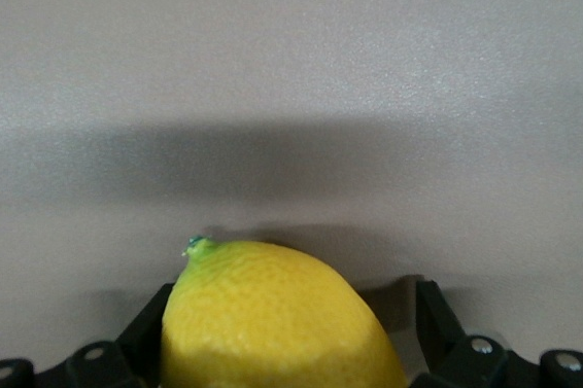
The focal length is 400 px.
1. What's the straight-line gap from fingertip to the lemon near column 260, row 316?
5.9 cm.
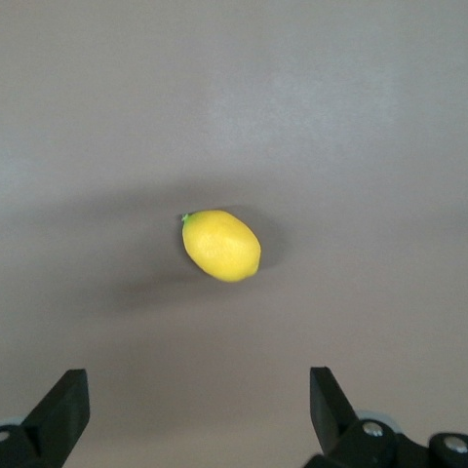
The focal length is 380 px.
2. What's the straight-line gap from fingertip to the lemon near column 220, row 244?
22.1 cm.
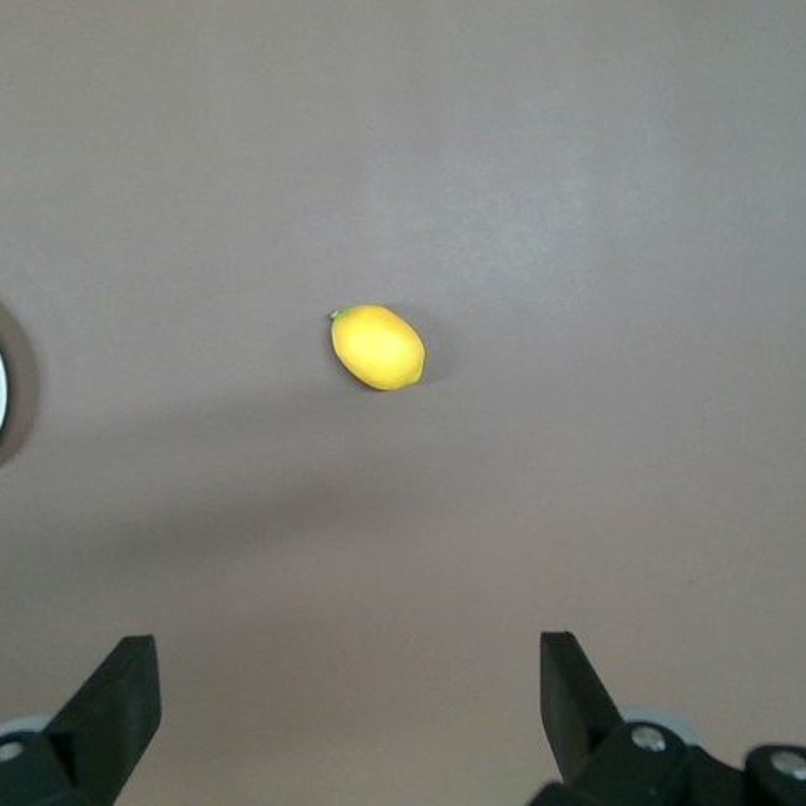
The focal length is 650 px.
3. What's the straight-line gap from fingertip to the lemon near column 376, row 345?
39.2 cm.
